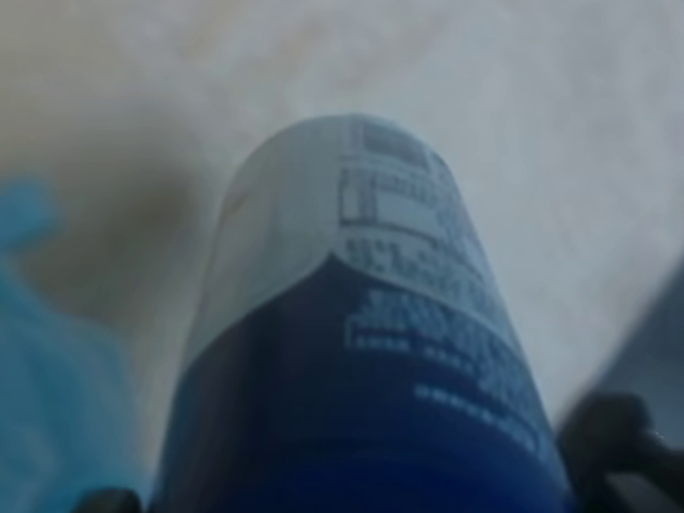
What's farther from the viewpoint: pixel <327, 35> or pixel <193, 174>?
pixel <327, 35>
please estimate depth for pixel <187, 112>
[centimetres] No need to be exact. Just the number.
42
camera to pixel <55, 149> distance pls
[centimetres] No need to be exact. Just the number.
38
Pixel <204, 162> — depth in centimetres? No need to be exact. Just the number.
43
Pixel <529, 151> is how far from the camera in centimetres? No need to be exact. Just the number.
61
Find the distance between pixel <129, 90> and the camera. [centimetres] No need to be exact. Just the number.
40
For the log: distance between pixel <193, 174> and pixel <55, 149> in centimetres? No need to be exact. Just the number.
6
